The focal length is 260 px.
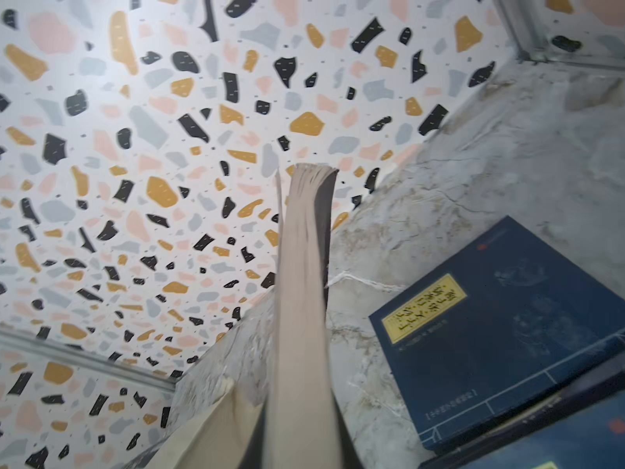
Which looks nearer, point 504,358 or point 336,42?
point 504,358

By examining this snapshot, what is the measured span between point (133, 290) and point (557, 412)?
2.527 ft

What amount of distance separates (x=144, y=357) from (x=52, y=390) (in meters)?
0.21

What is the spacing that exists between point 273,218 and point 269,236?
0.05m

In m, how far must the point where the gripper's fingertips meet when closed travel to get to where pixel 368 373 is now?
0.30

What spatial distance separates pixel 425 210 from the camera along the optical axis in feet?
1.40

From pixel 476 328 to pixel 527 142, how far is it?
0.26 metres

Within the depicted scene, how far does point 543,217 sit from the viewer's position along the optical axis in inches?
11.65

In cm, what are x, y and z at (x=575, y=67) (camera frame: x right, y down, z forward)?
(34.5, -20.5, 36.3)

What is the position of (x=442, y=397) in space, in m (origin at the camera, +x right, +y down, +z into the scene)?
(0.114, 0.133, 0.237)

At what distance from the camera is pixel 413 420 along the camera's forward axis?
0.815 feet

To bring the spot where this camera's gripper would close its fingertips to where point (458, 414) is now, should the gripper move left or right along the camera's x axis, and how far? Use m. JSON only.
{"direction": "right", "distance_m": 0.124}

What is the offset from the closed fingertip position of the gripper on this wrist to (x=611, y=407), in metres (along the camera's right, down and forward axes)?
(0.172, 0.041, 0.062)

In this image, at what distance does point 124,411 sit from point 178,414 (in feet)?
0.59

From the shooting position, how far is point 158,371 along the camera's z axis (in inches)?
32.51

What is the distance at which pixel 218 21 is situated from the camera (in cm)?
39.4

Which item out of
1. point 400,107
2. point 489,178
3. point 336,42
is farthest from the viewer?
point 400,107

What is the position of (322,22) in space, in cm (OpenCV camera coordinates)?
(1.4, -31.1, 41.2)

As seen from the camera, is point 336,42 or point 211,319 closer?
point 336,42

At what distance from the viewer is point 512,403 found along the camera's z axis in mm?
205

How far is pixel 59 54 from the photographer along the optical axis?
0.39 m

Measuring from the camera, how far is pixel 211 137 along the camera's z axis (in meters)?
0.48

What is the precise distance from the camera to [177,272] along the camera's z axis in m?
0.64

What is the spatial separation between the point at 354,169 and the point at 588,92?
33.1 cm

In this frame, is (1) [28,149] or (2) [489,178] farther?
(1) [28,149]

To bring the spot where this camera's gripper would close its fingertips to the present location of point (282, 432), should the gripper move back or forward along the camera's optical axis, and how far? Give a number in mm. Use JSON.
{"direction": "back", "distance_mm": 30}

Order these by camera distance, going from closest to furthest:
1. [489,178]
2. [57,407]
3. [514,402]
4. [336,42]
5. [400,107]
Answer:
[514,402], [489,178], [336,42], [400,107], [57,407]
